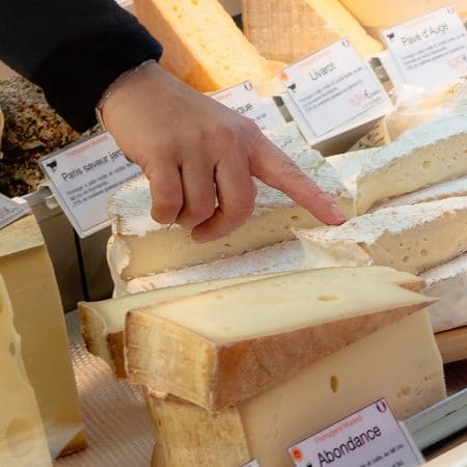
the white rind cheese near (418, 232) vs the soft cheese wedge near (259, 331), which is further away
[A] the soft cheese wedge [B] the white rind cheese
[B] the white rind cheese
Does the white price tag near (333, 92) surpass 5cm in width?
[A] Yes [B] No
[A] Yes
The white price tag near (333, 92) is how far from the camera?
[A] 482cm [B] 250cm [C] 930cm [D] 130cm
[D] 130cm
